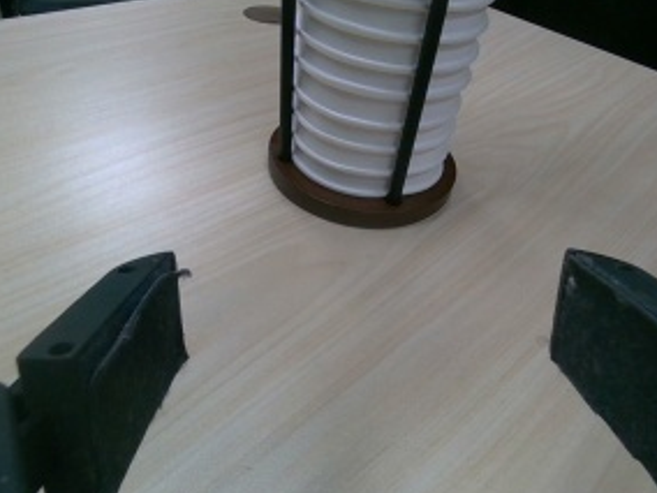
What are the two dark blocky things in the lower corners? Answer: The gripper's fingers
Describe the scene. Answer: A white ribbed cylinder with dark upright rods around it stands on a round brown base, on a pale wood-grain surface. Two dark gripper fingers reach in from the lower left and lower right. The surface between them is empty.
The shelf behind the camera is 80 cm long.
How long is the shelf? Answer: 80 cm
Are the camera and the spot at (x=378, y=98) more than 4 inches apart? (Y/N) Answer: Y
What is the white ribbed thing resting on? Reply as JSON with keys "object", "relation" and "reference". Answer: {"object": "white ribbed cylinder", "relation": "on", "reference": "round brown base"}
